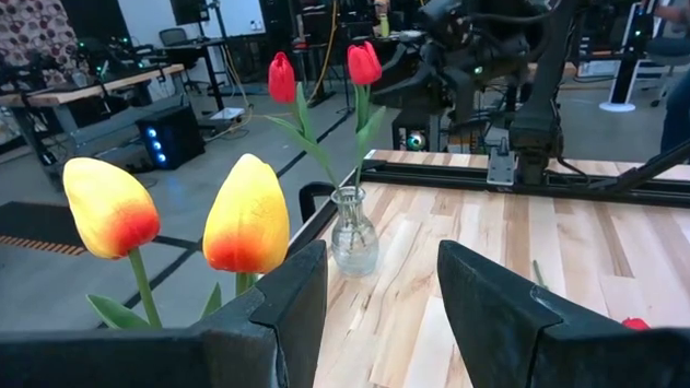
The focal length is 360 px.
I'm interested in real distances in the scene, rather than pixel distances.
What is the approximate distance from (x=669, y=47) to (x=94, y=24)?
598.1cm

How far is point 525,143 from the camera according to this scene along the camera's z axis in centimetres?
66.8

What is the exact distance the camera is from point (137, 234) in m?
0.151

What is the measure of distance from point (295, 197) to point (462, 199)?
204.8 cm

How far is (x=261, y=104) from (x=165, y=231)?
9.777 ft

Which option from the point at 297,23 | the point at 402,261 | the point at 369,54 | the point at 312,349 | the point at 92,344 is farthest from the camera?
the point at 297,23

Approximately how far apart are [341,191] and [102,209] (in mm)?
383

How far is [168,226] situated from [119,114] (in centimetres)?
147.4

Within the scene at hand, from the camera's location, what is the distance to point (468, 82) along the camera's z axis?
388 mm

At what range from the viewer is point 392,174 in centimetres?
82.5

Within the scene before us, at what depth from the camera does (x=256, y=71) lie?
17.505ft

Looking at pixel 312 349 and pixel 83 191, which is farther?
pixel 83 191

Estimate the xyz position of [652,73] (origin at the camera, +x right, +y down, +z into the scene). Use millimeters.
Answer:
(3456, -1352, 3893)

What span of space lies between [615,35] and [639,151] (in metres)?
1.351

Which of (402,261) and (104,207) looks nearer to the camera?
(104,207)

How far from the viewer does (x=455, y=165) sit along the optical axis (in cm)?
84.2

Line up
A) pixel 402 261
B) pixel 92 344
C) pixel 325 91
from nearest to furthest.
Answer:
pixel 92 344, pixel 402 261, pixel 325 91

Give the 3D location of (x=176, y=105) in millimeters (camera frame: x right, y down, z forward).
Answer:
(-1623, -855, 3430)

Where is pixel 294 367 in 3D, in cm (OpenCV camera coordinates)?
(-1.0, 3.5, 7.1)

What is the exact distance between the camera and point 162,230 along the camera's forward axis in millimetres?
2416

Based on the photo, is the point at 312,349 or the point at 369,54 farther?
the point at 369,54

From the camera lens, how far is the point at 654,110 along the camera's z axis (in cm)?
331.6

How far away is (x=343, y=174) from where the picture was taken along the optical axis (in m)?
2.863
